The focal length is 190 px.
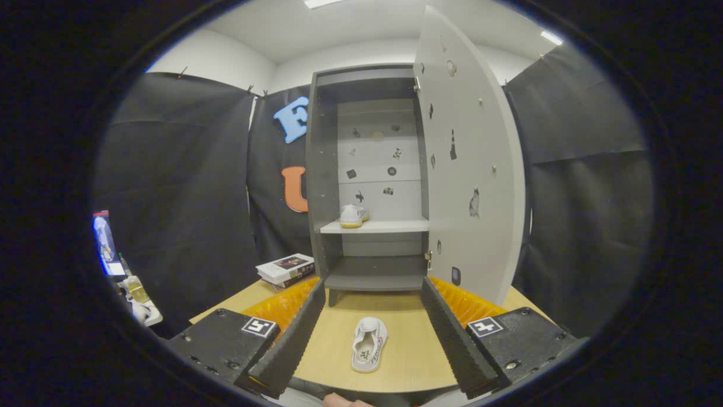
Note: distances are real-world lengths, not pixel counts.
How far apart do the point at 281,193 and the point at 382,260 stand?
2.307 ft

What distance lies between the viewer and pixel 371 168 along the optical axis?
0.784 metres

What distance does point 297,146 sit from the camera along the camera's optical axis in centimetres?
100.8

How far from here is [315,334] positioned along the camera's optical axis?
0.417 meters

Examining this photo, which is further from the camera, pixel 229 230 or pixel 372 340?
pixel 229 230

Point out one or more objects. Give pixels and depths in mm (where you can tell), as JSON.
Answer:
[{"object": "light wooden table", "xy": [412, 356]}, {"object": "grey shoe cabinet", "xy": [370, 179], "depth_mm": 787}]

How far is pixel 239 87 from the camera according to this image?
810mm

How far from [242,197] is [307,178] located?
0.688 metres

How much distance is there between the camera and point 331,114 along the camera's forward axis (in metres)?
0.706

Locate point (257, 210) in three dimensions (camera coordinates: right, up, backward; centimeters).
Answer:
(-63.0, -4.7, -102.8)

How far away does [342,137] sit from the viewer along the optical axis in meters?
0.795

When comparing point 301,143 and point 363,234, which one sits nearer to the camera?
point 363,234

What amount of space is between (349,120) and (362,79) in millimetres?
286

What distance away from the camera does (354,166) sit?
0.795m

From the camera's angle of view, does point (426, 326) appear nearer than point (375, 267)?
Yes

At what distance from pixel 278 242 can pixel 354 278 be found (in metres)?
0.661

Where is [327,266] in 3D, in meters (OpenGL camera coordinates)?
(-0.120, -0.249, -0.616)

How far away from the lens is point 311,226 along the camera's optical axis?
54.7 centimetres
